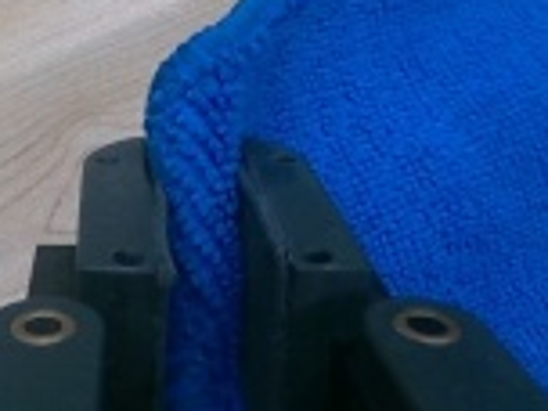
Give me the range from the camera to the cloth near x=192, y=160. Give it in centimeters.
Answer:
9.9 cm
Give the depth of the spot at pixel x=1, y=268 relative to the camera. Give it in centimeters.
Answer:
13.6 cm
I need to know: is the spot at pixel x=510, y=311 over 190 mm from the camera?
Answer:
No
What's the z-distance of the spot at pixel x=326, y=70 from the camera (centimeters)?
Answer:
15.1 cm
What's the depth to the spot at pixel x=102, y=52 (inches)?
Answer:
6.3 in
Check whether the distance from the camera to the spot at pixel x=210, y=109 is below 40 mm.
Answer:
No
